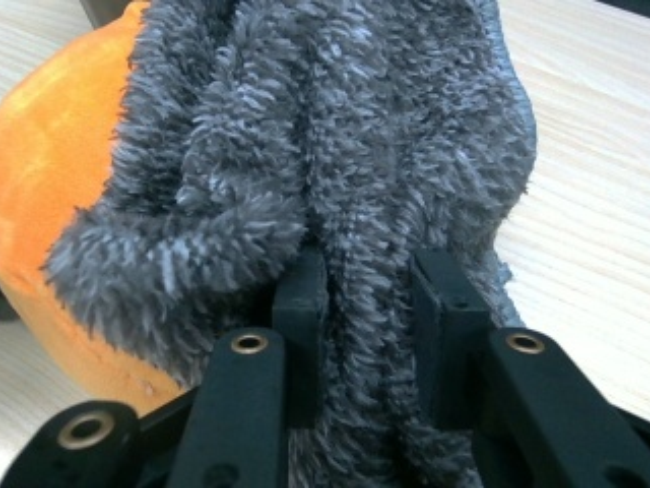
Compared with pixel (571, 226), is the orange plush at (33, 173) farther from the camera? no
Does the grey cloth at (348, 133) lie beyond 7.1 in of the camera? no
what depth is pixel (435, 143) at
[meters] It's roughly 0.102 m from the lens.
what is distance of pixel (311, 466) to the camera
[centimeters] 8.8 cm or so.
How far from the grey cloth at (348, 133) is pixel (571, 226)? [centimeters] Roughly 19.9 cm.
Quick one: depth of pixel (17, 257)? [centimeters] 9.6 cm or so.
